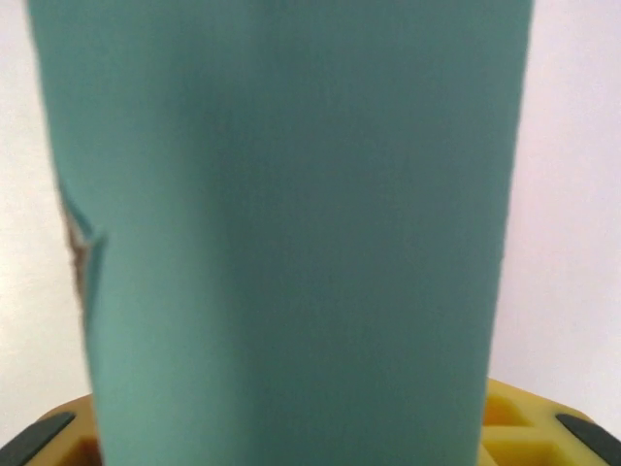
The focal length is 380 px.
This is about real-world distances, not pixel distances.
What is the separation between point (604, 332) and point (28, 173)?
32.7cm

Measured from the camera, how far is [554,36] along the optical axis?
171mm

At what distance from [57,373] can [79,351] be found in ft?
0.033

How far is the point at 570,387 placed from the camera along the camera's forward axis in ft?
0.840

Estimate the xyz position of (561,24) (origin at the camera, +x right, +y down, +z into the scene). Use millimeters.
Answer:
(113, -95, 171)

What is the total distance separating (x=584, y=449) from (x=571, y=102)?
185 millimetres

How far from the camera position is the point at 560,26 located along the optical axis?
171 millimetres

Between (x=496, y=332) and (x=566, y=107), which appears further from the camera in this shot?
(x=496, y=332)

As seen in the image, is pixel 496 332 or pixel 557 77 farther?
pixel 496 332

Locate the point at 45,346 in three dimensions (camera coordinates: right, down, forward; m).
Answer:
(-0.090, 0.038, 0.126)

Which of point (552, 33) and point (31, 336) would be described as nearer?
point (31, 336)

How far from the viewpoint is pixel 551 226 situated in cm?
20.5

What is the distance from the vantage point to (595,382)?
26.6cm

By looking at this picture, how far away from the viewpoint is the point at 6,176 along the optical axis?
0.110 metres

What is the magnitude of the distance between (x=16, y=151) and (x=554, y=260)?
0.251 meters

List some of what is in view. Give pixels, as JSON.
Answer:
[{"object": "paper box", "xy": [291, 223]}]

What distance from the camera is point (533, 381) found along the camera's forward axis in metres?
0.238

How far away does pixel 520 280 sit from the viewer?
207 mm
